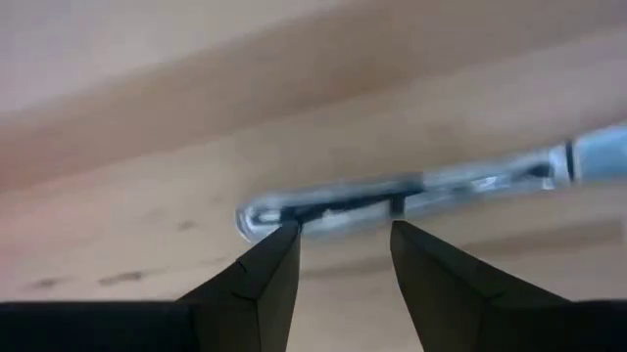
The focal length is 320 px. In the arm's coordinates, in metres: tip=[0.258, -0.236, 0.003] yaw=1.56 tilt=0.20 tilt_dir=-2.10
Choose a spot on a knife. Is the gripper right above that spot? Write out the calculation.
Knife: pixel (411, 196)
Going straight down, the gripper lands at: (348, 225)
Offset right in the picture ≈ 0.021 m
Offset up in the picture ≈ 0.012 m
Picture right, in the arm's axes = (cos(yaw), sin(yaw)) = (cos(1.56), sin(1.56)) = (0.011, 1.000)
Picture up, in the arm's axes = (-sin(yaw), cos(yaw)) = (-1.000, 0.011)
Move = offset right * picture right + offset up * picture up = 0.021 * (0.011, 1.000) + 0.012 * (-1.000, 0.011) = (-0.012, 0.021) m
Goal = tip + move = (0.258, -0.236) + (-0.012, 0.021) = (0.246, -0.215) m
Length of the move = sqrt((-0.012)^2 + 0.021^2) = 0.024 m
Lined up (within 0.02 m)? 0.024 >= 0.02, so no
